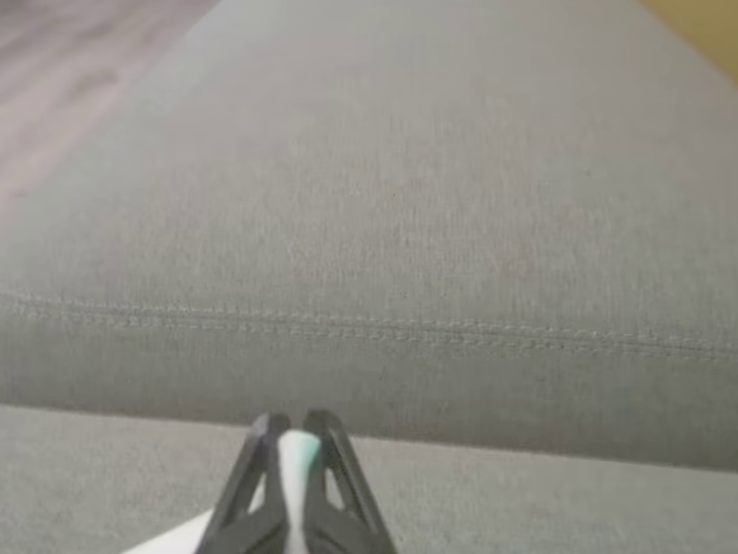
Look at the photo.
Along the viewing direction, how far away is the spot at pixel x=678, y=356? Give it in centimeters. 31.4 cm from the camera.
Which one is less deep in the scene, the spot at pixel x=640, y=242 or the spot at pixel x=51, y=17? It looks like the spot at pixel x=640, y=242 is nearer.
Guess how far the spot at pixel x=384, y=94 is from the lens. Give it in centimeters. That's 48.3 cm.
What's the distance from my viewpoint to the spot at pixel x=473, y=202? Give it in centimeters. 36.5 cm from the camera.
